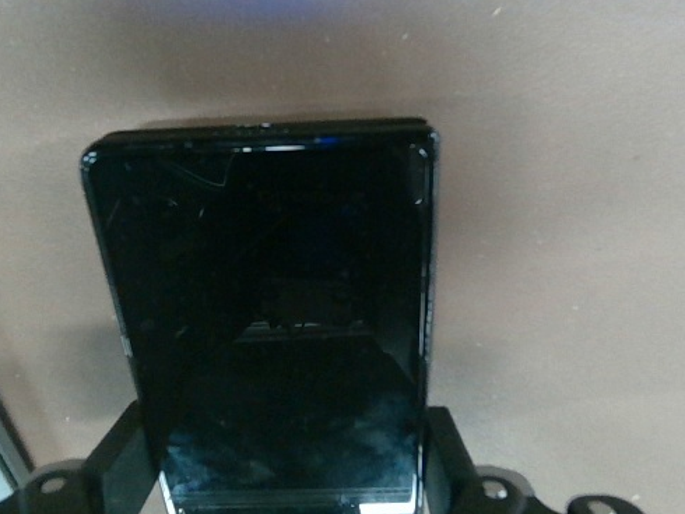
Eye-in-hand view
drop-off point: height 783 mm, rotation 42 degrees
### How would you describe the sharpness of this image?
The image is somewhat soft and grainy, with little fine detail.

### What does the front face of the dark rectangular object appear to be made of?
Glass or glossy plastic

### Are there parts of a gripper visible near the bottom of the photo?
Yes, dark gripper parts are visible near the bottom.

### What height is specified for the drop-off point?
783 mm

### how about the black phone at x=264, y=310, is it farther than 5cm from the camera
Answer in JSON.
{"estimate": true}

